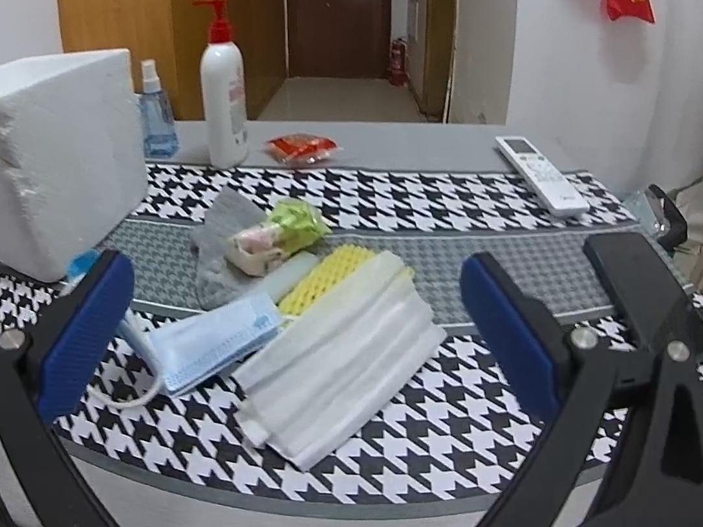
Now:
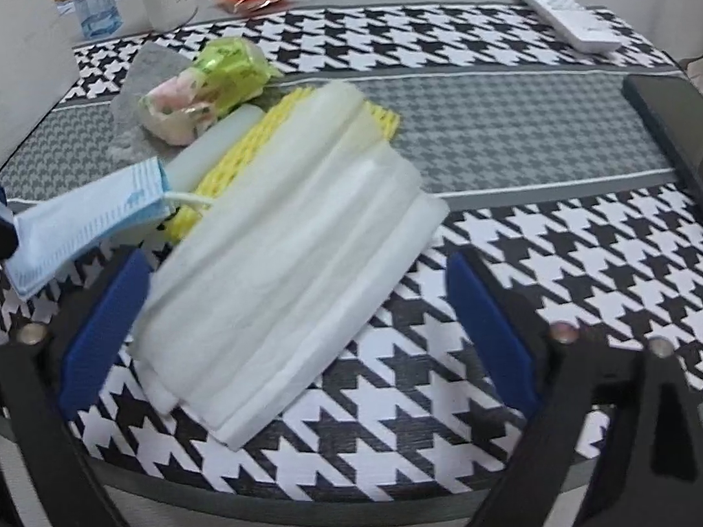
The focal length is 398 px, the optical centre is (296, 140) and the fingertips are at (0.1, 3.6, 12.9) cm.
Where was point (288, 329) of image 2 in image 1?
[346, 398]
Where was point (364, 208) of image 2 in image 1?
[398, 331]
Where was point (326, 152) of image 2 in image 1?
[379, 297]
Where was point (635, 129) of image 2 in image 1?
[587, 278]
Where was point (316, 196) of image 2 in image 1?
[371, 322]
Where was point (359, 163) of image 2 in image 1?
[397, 304]
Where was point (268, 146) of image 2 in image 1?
[337, 289]
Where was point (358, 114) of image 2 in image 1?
[399, 274]
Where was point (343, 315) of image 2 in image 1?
[378, 392]
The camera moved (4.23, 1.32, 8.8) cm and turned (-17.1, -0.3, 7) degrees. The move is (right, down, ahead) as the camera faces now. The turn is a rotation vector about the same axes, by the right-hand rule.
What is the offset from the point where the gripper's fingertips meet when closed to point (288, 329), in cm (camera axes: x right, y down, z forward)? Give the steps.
In image 1: (346, 398)
Lens distortion: too large to triangulate
Depth by eye ≈ 11.7 cm
Right of the camera ≈ -0.2 cm
Down from the camera ≈ 6.1 cm
From the fingertips = (right, down, depth) - fingertips = (-0.2, 6.1, 11.7) - (0.1, 3.6, 12.9) = (-0.3, 2.5, -1.2) cm
Would closing now pinch that exact spot? no
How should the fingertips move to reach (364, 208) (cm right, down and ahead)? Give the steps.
In image 1: (398, 331)
Lens distortion: too large to triangulate
Depth by eye ≈ 13.3 cm
Right of the camera = (x - centre x) * depth / focal length = (364 - 296) * 13.3 / 398 = 2.3 cm
Down from the camera = (y - centre y) * depth / focal length = (208 - 140) * 13.3 / 398 = 2.3 cm
From the fingertips = (right, down, depth) - fingertips = (2.3, 2.3, 13.3) - (0.1, 3.6, 12.9) = (2.2, -1.3, 0.4) cm
Would closing now pinch that exact spot? maybe
